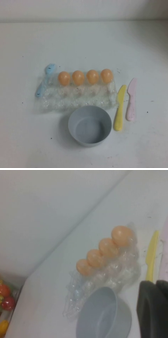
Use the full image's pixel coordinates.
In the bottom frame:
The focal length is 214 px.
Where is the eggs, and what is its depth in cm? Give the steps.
Pixel: (122, 235)
Edge pixels: (116, 244), (126, 226)
Span in the image = sqrt((126 - 116)^2 + (244 - 226)^2) = 21 px
Physical span: about 4.4 cm
Distance from the camera = focal length * physical span / span in the image = 214 * 4.4 / 21 = 44.8 cm
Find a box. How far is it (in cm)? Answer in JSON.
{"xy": [109, 274], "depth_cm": 49.3}
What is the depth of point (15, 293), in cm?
120.4
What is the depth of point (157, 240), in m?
0.427
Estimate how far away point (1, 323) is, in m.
1.034
